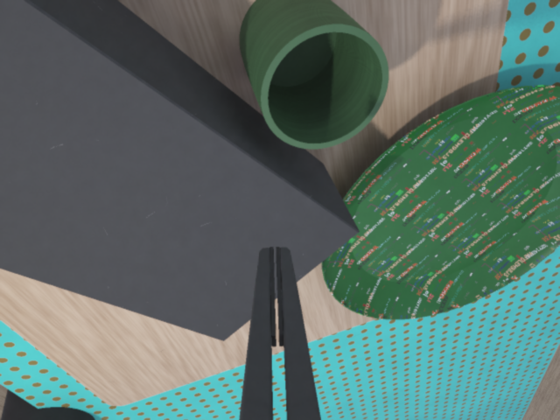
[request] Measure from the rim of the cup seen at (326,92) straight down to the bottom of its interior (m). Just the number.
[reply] 0.059
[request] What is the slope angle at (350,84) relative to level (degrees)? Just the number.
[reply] 89
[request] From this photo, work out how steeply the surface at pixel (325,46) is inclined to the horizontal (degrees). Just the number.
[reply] 0
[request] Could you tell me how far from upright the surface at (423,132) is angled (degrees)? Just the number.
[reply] 60
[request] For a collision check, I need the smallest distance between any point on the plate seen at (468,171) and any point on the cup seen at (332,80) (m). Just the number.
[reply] 0.060
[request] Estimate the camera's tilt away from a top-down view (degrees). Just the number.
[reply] 44
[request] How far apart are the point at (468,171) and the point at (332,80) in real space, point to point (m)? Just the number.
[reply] 0.159
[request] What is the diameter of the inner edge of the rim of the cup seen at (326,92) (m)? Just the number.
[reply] 0.053
